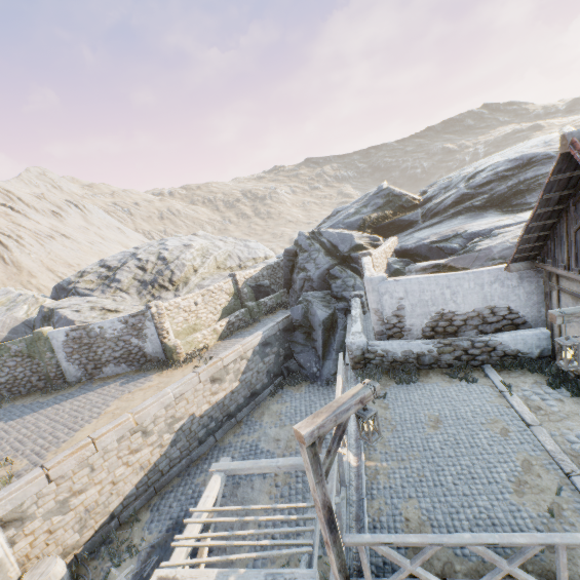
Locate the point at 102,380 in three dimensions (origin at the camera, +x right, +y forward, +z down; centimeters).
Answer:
(-971, 1710, 469)

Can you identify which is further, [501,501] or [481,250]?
[481,250]

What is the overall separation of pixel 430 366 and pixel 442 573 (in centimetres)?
640

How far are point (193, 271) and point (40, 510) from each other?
1773cm

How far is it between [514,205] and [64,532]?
25.5 meters

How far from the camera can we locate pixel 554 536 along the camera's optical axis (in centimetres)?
406

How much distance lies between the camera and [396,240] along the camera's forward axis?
21727mm

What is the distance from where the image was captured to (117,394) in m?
14.8

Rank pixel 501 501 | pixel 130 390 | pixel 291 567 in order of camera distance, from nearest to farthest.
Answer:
1. pixel 501 501
2. pixel 291 567
3. pixel 130 390

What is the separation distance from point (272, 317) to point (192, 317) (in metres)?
4.98

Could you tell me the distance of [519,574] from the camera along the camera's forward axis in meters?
4.23

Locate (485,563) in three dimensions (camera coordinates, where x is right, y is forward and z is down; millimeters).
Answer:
(3017, 4967, 4221)

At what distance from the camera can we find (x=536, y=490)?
5890 millimetres

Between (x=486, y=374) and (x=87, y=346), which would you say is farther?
(x=87, y=346)

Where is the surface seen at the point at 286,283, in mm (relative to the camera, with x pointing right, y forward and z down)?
(-202, 24249, -434)

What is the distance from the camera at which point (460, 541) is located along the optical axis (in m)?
4.26

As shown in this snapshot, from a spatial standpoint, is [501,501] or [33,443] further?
[33,443]

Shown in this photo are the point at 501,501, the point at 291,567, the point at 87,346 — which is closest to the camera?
the point at 501,501

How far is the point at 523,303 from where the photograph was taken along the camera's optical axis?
9711mm

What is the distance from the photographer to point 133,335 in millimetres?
17059

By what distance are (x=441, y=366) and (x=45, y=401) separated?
17.9 meters

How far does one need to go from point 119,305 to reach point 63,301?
4100 millimetres

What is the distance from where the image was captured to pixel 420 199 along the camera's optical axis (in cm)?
2638
